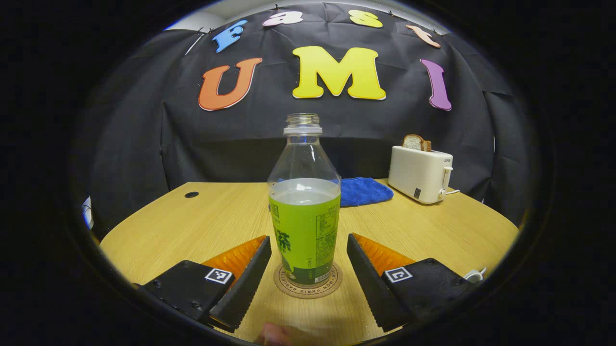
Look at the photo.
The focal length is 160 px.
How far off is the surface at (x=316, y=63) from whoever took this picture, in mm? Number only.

399

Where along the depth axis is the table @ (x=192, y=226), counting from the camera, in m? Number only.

0.237

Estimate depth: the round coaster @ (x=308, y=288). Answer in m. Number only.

0.123

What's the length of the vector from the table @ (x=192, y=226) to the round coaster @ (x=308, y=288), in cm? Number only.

26.5

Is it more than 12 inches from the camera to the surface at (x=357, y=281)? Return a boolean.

False

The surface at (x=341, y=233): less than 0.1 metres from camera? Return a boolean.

False

